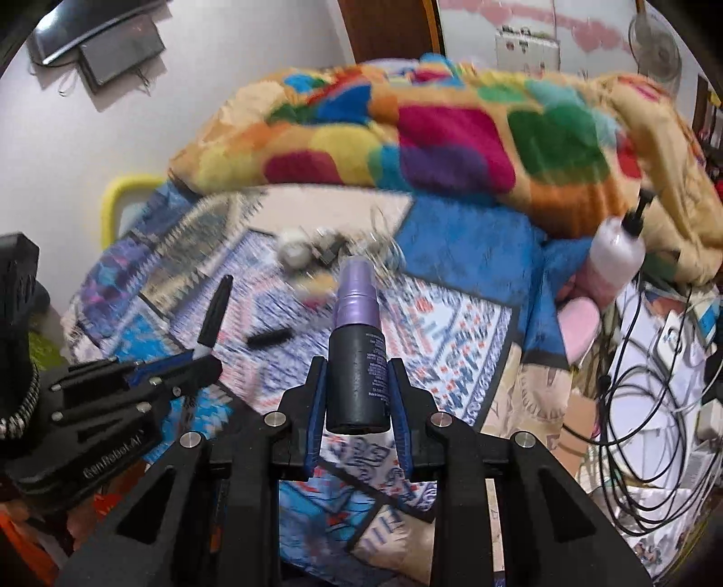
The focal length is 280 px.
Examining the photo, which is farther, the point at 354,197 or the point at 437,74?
the point at 437,74

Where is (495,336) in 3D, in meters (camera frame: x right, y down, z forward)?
(0.111, 0.029, 0.196)

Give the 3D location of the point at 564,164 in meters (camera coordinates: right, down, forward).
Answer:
(0.265, -0.169, 0.244)

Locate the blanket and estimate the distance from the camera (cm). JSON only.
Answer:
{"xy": [452, 136], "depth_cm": 29.4}

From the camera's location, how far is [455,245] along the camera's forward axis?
253 millimetres

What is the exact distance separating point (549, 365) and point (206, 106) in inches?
68.45

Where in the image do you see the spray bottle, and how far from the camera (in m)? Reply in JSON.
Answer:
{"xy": [359, 352], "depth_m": 0.112}

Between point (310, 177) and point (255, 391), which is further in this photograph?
point (310, 177)

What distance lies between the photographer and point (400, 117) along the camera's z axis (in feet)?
1.106

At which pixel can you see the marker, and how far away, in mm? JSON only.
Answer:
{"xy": [216, 312], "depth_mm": 165}

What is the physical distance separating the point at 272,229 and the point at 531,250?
0.300 meters

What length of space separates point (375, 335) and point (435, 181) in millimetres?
276

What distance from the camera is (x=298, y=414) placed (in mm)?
83

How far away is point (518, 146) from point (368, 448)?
0.373 metres

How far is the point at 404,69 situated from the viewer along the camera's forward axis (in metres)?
0.697

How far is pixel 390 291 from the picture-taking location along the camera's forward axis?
0.243 metres

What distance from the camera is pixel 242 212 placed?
0.383 metres

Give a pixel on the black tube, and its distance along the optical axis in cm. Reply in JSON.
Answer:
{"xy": [270, 337], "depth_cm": 24.4}

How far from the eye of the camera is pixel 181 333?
0.280m

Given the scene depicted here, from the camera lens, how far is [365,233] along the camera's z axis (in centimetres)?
29.0

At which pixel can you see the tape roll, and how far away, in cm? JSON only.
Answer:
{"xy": [294, 253], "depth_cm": 26.8}

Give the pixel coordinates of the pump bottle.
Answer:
[617,253]

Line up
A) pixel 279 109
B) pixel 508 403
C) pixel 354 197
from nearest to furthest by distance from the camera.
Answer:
pixel 508 403, pixel 354 197, pixel 279 109
